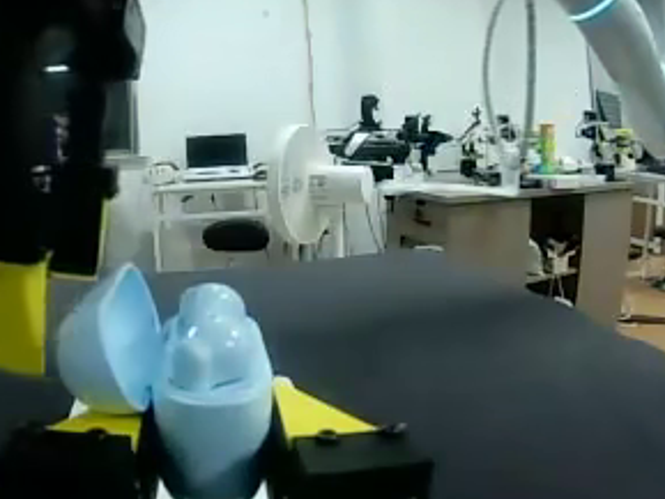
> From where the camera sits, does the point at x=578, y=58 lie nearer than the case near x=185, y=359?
No
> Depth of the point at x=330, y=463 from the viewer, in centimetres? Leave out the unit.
7.8
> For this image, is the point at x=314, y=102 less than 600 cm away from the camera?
Yes
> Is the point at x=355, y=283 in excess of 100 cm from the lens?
No
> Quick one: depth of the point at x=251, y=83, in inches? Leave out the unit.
105.0
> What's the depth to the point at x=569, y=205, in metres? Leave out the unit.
1.899
